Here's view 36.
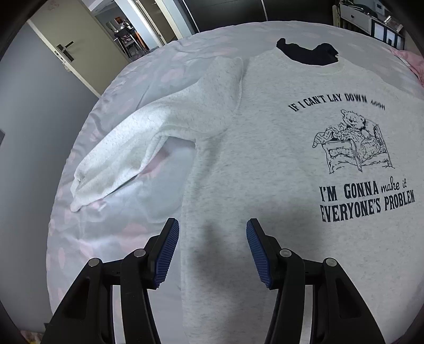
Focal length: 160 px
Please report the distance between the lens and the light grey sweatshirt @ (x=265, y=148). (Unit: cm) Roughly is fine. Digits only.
21
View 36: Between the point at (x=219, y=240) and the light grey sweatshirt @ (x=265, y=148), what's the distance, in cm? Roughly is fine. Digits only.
14
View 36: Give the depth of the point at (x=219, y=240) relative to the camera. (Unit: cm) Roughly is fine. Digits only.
19
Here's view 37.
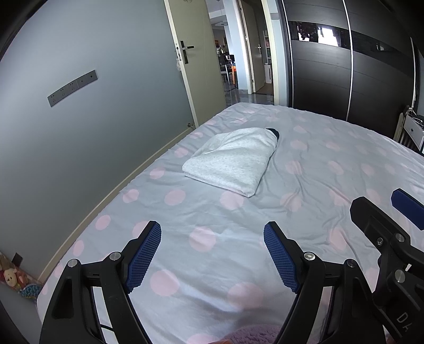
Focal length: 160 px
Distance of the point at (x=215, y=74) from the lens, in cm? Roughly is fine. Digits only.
173
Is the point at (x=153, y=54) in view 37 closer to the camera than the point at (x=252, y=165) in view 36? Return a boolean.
false
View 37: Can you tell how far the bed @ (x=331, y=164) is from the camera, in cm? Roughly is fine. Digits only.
49
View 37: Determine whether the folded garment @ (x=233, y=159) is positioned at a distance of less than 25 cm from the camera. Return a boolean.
false
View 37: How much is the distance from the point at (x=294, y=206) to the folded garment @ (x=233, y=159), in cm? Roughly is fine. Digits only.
24
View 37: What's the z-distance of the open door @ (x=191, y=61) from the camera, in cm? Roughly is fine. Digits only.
131
